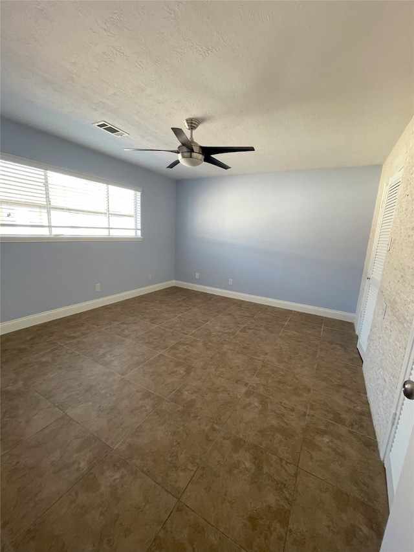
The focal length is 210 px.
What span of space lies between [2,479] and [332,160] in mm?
4718

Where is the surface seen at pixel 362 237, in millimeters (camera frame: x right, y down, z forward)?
(2608, -640, 3531)

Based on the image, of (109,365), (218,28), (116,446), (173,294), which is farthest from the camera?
(173,294)

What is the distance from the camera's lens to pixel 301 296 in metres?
4.13

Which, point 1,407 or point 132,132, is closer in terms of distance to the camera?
point 1,407

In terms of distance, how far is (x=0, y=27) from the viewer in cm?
130

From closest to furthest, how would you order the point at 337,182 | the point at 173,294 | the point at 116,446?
the point at 116,446
the point at 337,182
the point at 173,294

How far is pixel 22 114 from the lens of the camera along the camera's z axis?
2.38m

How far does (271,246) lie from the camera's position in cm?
428

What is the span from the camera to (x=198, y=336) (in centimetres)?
301

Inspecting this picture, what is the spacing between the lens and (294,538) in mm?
1043

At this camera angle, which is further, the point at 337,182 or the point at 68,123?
the point at 337,182

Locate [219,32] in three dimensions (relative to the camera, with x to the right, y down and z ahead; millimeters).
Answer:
(75, -1449, 1255)

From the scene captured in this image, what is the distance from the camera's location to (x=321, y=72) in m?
1.50

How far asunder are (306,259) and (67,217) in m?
4.17

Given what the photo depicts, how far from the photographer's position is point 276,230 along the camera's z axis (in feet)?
13.7

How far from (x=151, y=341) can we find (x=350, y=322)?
3.41 metres

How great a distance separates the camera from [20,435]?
1.49 metres

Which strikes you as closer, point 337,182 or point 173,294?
point 337,182

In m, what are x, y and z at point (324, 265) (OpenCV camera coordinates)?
(2.15, -0.19, 3.85)

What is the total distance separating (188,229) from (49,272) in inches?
119

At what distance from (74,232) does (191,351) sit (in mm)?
2652

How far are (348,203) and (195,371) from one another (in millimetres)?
3610
